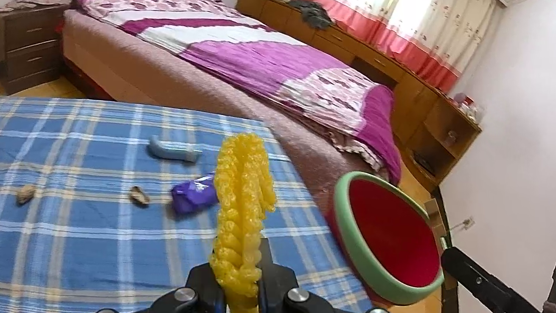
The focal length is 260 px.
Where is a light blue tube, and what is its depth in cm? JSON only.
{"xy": [172, 150], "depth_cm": 33.0}
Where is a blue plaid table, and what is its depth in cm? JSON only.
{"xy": [36, 237], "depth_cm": 18.5}
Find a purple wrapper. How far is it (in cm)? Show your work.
Position in the image: (193, 196)
Edges: (189, 180), (200, 211)
Size in the image = sqrt((200 - 189)^2 + (211 - 180)^2) = 33 px
Actual size: about 3.6 cm
Depth = focal length * actual size / size in the image = 260 * 3.6 / 33 = 28.4 cm
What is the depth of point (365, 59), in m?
2.527
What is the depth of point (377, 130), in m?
0.763
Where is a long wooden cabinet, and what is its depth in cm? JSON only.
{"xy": [376, 58], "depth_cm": 246.2}
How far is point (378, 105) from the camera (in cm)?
113.3
